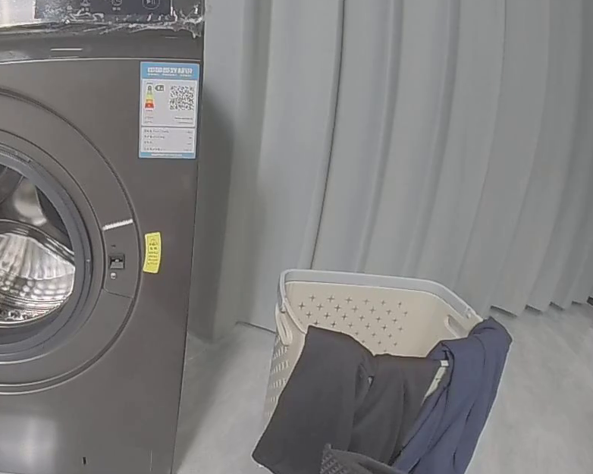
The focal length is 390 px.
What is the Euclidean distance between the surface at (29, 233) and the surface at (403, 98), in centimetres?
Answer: 105.4 centimetres
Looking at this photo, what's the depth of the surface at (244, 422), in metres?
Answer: 0.854 metres
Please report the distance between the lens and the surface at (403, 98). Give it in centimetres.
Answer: 116.9 centimetres
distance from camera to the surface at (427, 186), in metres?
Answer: 1.222 metres
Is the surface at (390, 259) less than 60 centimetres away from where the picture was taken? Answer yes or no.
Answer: no
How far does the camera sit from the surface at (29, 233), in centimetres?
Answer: 66.7 centimetres
